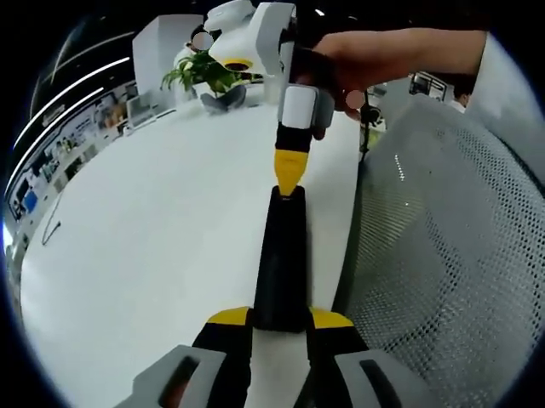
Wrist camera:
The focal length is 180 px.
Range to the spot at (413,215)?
It's roughly 13.5 cm from the lens.

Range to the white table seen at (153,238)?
It's roughly 17.0 cm from the lens.

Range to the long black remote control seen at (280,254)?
It's roughly 14.0 cm from the lens.

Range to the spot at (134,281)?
It's roughly 13.2 cm from the lens.

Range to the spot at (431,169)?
It's roughly 12.9 cm from the lens.

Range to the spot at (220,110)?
It's roughly 50.9 cm from the lens.

